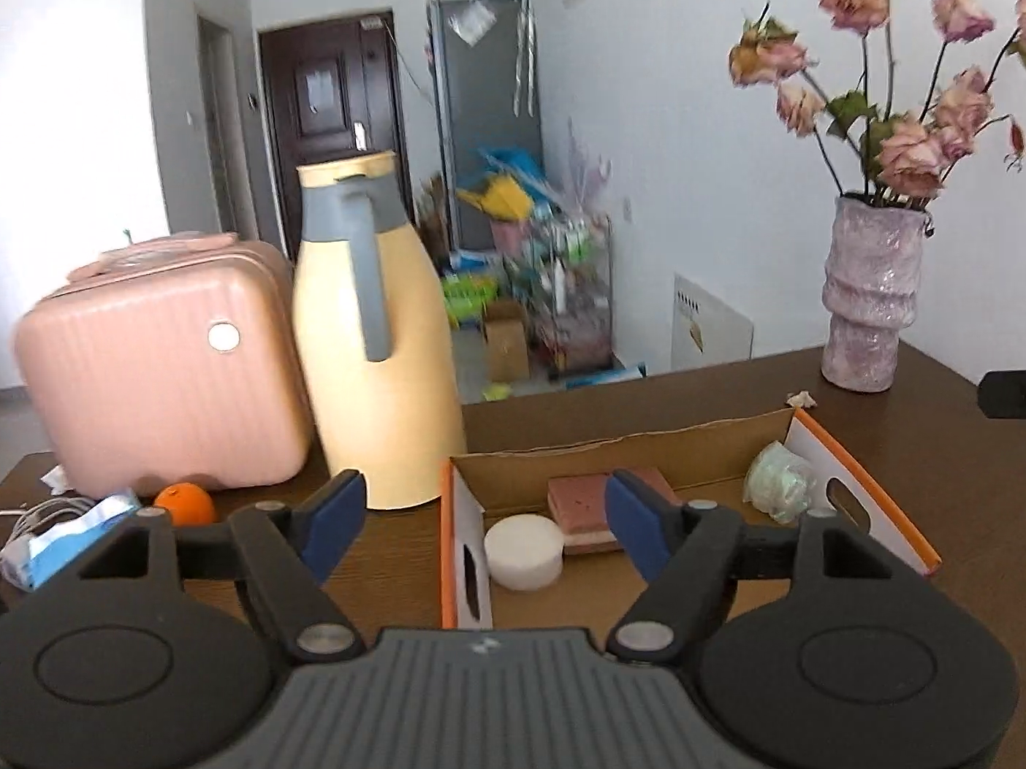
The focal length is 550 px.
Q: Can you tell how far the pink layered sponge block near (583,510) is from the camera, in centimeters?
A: Looks like 41.8 centimeters.
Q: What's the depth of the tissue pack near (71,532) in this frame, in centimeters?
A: That's 35.4 centimeters.
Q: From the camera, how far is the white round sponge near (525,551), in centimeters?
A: It's about 37.8 centimeters away.
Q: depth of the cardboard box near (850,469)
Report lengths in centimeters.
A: Maybe 36.4 centimeters.
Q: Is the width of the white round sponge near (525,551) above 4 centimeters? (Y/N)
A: Y.
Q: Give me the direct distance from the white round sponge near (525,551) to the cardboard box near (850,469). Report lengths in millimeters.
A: Roughly 272 millimeters in a straight line.
